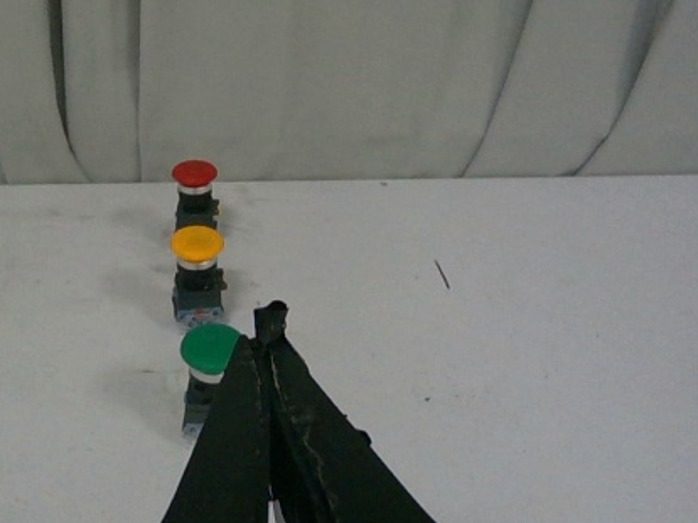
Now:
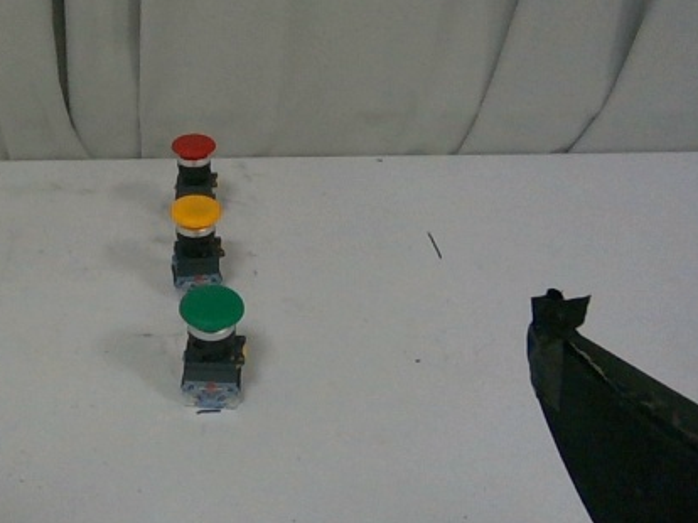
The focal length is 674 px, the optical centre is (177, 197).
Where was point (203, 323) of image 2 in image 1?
[204, 365]
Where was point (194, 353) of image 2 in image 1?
[196, 395]
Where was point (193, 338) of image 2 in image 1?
[194, 379]
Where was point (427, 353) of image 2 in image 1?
[437, 391]
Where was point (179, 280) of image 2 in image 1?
[180, 314]
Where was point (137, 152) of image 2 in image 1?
[137, 176]
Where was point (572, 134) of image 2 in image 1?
[580, 157]
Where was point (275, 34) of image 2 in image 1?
[277, 57]
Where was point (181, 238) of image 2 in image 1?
[182, 271]
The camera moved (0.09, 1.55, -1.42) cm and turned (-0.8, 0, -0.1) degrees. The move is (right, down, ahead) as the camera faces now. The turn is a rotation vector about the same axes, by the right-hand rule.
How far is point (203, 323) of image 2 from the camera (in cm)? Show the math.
Same point in image 1: (204, 365)
Lens distortion: small
With the camera's turn undone = (204, 365) rotated by (0.8, 0, 0.1) degrees = (204, 355)
Disparity in y = 355 - 323 = 32 px
Pixels from centre = 355 - 197 = 158 px
Depth = (focal length * move down - pixels from centre * move ahead) / disparity = (674 * 1.55 - 158 * (-1.42)) / 32 = (1044.7 - (-224.36)) / 32 = 1269.06 / 32 = 39.7 cm
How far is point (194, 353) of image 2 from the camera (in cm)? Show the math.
Same point in image 1: (196, 395)
Lens distortion: small
With the camera's turn undone = (196, 395) rotated by (0.8, 0, 0.1) degrees = (196, 385)
Disparity in y = 385 - 353 = 32 px
Pixels from centre = 385 - 197 = 188 px
Depth = (focal length * move down - pixels from centre * move ahead) / disparity = (674 * 1.55 - 188 * (-1.42)) / 32 = (1044.7 - (-266.96)) / 32 = 1311.66 / 32 = 41.0 cm
